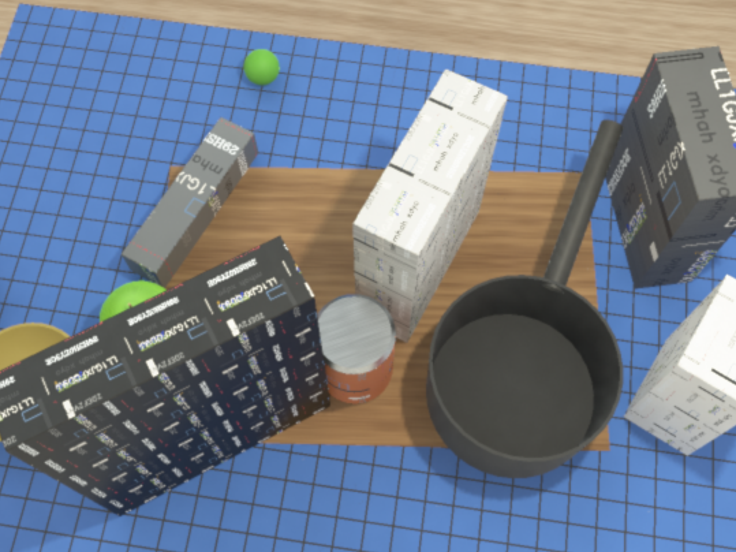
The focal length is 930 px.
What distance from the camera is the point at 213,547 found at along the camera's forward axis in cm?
85.1

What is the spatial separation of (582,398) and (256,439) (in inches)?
12.40

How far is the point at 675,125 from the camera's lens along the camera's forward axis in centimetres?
79.0

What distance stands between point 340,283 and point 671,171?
1.110 feet

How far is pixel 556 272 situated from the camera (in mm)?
848

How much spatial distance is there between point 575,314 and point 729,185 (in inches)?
7.28

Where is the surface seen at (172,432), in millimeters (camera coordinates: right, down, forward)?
(-152, 122, 722)

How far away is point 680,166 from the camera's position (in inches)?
31.09

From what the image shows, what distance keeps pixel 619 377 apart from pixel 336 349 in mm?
248

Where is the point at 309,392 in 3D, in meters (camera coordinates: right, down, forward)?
(-0.052, 0.103, 0.820)

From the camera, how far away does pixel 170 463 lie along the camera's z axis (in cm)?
79.3

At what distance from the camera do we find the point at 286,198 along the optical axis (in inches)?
38.75

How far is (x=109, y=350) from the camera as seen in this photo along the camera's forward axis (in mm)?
611

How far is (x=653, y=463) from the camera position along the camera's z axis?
2.889 ft

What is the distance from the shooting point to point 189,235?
3.074ft

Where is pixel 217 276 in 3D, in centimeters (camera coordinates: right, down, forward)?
(-10.3, 0.0, 63.1)
